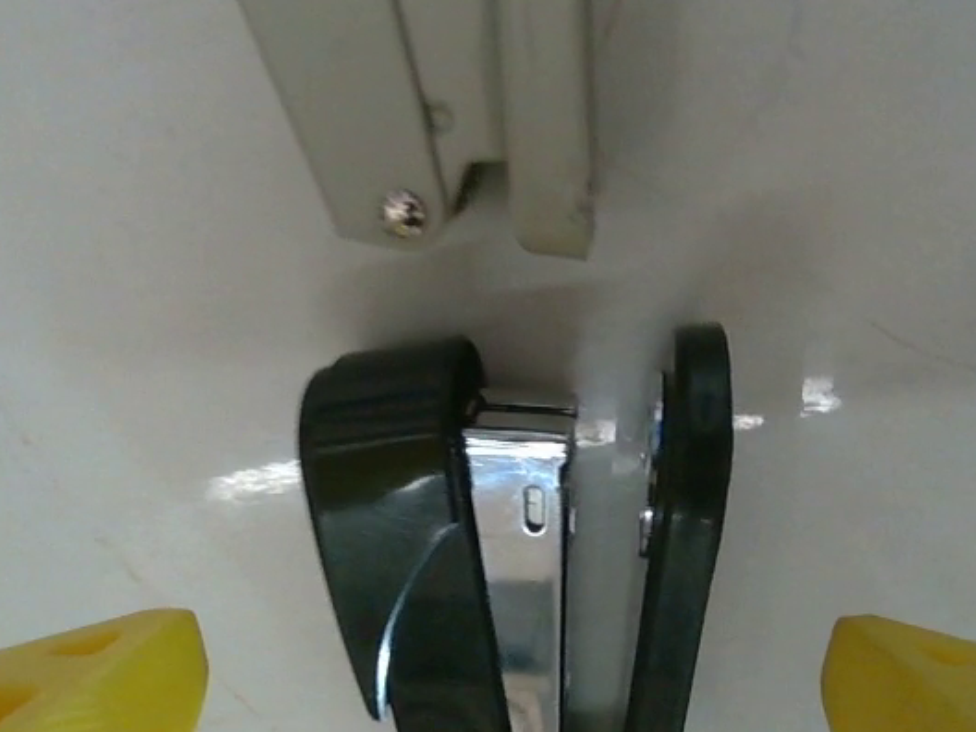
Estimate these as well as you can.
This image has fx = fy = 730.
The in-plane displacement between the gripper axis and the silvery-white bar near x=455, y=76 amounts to 0 inches to the left and 3 inches up.
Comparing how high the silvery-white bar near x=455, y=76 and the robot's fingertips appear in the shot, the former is higher.
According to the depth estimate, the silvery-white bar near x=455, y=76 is 3 inches from the camera.
